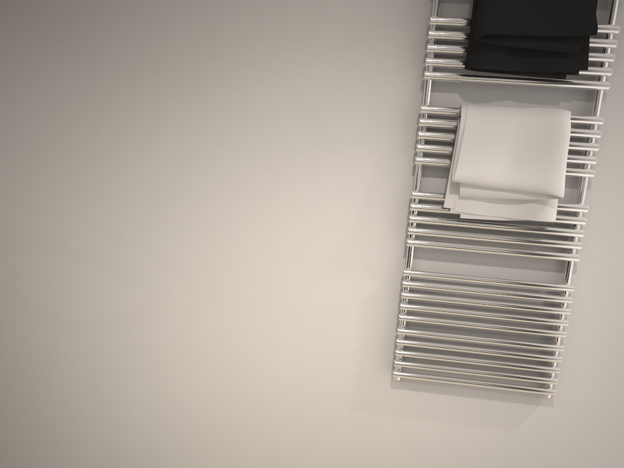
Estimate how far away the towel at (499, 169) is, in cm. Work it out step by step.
Edge pixels: (451, 162), (566, 162)
True span ~ 30.7 cm
Apparent span = 566 - 451 = 115 px
Focal length ~ 540 px
Distance = focal length * true span / apparent span = 540 * 30.7 / 115 = 144.2 cm
